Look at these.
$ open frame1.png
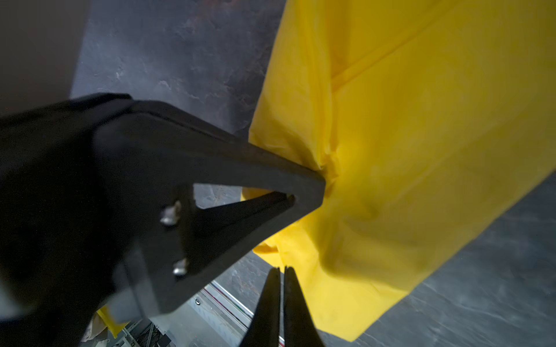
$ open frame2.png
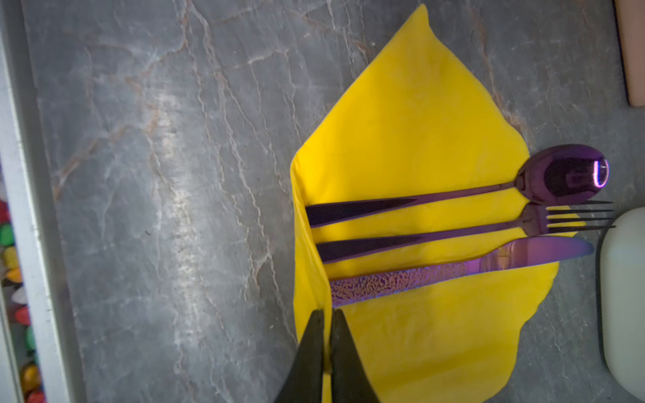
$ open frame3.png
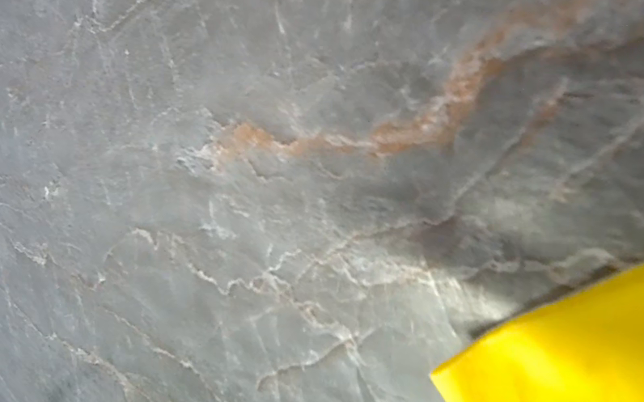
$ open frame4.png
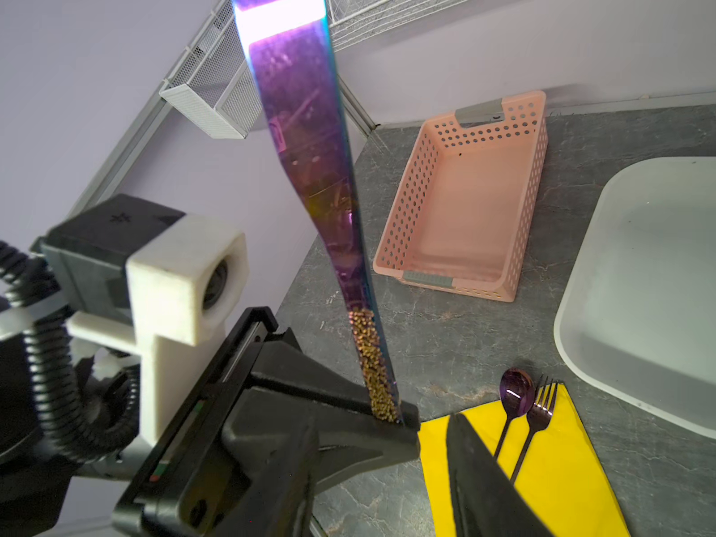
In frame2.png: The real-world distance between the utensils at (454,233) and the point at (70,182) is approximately 0.208 metres.
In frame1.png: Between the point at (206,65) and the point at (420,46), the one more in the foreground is the point at (420,46).
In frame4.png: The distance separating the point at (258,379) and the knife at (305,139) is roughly 0.113 metres.
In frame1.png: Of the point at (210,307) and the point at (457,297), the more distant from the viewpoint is the point at (210,307).
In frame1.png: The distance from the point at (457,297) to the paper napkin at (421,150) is 0.069 metres.
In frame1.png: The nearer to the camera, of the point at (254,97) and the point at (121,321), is the point at (121,321).
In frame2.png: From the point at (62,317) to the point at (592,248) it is 0.345 metres.
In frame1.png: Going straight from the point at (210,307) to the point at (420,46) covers 0.339 metres.
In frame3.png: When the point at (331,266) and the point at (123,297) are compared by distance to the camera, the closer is the point at (331,266).
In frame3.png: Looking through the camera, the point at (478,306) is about 0.108 metres away.
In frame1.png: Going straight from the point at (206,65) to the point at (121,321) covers 0.116 metres.
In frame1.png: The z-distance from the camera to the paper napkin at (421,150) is 0.070 metres.
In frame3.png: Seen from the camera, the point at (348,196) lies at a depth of 0.124 metres.
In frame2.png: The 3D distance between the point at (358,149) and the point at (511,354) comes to 0.171 metres.
